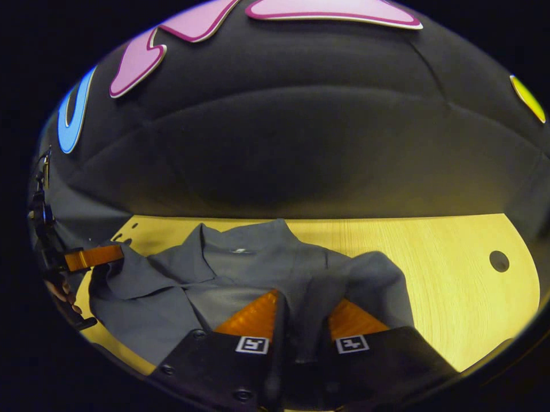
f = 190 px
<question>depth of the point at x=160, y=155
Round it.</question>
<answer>Its depth is about 0.23 metres.</answer>
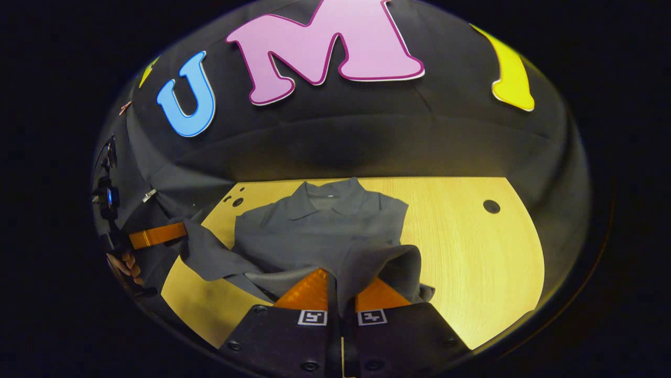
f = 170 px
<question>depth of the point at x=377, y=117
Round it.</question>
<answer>Its depth is about 0.31 metres.</answer>
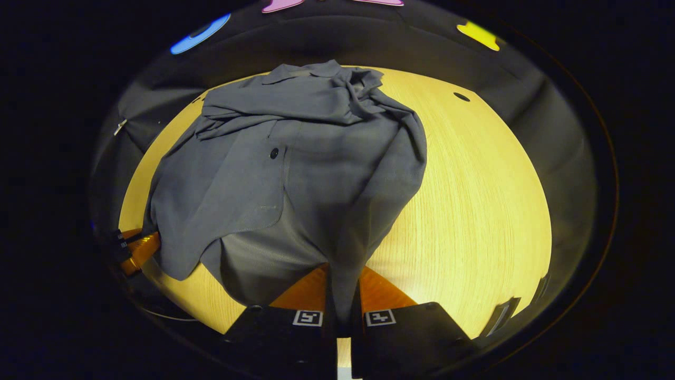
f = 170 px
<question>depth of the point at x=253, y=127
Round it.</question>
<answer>Its depth is about 0.22 metres.</answer>
